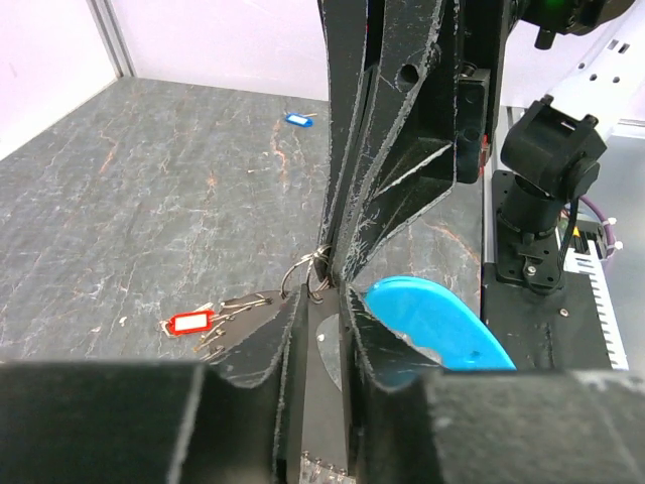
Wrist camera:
> sideways move needed to align with the red-tagged key @ x=184, y=323 in centimetres?
14.0 centimetres left
> how far in front of the tool tip is the red-tagged key @ x=184, y=323, along the approach
(Unit: centimetres)
10.8 centimetres
